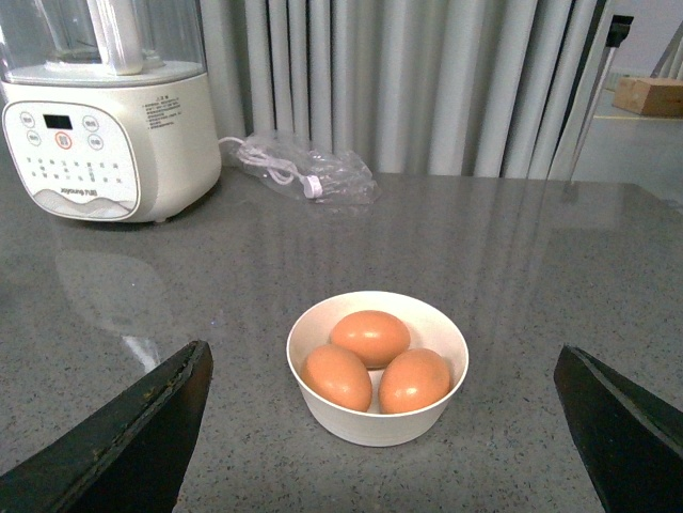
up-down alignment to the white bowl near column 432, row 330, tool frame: Down 130 millimeters
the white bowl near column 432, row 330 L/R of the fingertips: Right
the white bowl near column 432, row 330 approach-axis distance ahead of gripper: 169 millimeters
